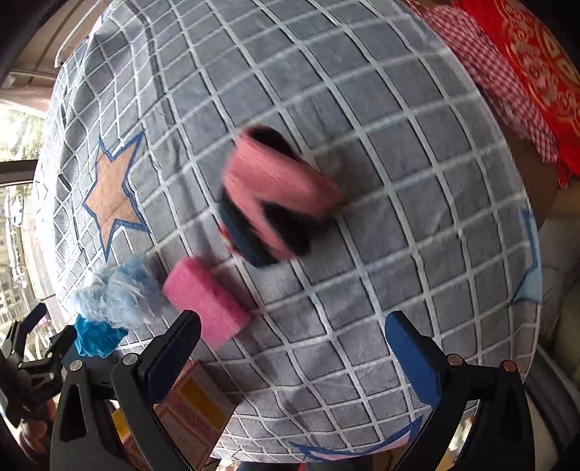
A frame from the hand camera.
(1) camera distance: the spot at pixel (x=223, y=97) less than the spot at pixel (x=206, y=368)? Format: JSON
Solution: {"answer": true}
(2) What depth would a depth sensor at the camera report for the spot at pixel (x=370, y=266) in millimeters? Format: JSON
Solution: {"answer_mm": 144}
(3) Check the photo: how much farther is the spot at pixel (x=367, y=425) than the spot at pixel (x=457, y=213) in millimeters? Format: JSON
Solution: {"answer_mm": 47}
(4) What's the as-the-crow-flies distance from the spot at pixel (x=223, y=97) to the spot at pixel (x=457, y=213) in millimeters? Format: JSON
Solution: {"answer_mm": 192}
